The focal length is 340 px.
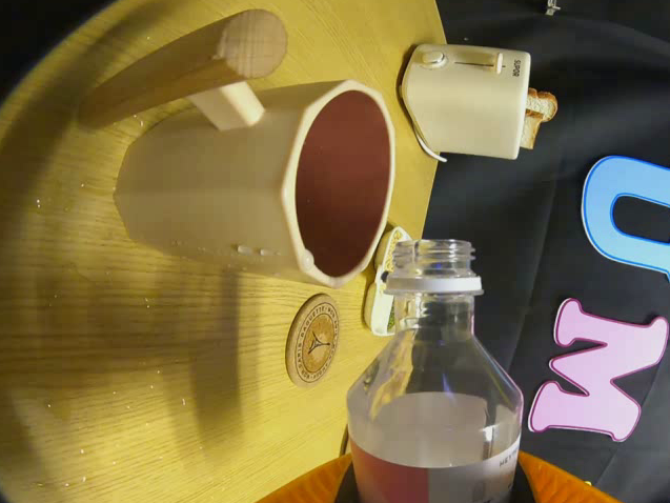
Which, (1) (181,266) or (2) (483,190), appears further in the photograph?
(2) (483,190)

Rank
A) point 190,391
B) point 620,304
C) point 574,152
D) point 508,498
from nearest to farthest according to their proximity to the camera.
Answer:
point 508,498 → point 190,391 → point 620,304 → point 574,152

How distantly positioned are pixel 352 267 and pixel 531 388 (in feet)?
2.27

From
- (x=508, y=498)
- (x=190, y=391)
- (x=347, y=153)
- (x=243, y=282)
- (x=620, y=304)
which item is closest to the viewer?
(x=508, y=498)

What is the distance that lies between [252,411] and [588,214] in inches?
28.86

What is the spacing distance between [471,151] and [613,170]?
0.39m

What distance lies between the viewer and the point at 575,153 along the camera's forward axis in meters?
0.61

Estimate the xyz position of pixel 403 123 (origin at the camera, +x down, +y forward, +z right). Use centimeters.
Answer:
(-21.9, 47.4, 8.5)

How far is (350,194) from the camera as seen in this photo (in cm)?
13.9

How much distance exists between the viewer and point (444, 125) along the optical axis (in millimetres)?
448

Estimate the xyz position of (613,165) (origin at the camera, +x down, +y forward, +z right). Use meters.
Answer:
(-0.263, 0.572, 0.591)

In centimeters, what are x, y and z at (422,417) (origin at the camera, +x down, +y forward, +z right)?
(5.3, 8.3, 2.2)

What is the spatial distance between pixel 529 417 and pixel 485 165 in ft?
2.15

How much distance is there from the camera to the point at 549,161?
0.64 metres

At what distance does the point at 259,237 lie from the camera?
0.09 metres

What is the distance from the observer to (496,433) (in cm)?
7.7

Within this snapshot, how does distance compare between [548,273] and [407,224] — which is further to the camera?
[548,273]

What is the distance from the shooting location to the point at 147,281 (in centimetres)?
16.1

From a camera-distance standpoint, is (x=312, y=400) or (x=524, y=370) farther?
(x=524, y=370)

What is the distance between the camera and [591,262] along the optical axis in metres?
0.57

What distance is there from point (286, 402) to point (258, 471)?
71 mm

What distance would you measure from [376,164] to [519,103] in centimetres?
33.0

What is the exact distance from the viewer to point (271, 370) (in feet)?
0.79
